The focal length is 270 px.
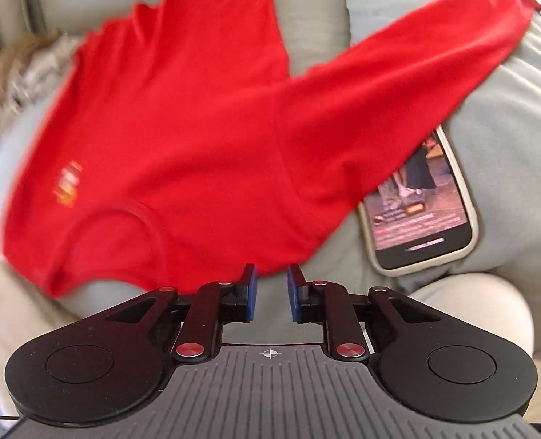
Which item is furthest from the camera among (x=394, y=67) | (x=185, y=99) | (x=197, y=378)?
(x=185, y=99)

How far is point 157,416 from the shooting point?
0.127 feet

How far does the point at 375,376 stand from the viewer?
0.051 meters

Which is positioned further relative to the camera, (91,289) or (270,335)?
(91,289)

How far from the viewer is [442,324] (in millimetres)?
64

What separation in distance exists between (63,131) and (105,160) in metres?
0.156

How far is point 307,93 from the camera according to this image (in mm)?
206

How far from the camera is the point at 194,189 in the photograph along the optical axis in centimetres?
20.6

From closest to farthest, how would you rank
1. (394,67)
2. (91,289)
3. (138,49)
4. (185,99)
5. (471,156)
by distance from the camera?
(471,156)
(394,67)
(91,289)
(185,99)
(138,49)

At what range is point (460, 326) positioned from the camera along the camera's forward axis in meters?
0.061

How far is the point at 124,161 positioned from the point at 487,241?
31.5 centimetres

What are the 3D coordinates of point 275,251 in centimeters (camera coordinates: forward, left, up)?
(17.9, -0.3, -2.1)

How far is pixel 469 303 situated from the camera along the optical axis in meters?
0.132

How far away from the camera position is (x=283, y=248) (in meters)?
0.178

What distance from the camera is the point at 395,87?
0.179 metres

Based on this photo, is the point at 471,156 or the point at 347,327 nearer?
the point at 347,327

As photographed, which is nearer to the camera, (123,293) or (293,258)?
(293,258)

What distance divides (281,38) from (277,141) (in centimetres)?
17.4

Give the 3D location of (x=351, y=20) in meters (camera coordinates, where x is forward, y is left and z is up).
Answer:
(0.279, -0.108, 0.265)

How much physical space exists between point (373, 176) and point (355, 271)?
71 millimetres

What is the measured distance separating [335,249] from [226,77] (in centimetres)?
21.0

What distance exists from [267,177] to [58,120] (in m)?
0.372

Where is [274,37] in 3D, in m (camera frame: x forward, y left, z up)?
(0.276, -0.004, 0.219)
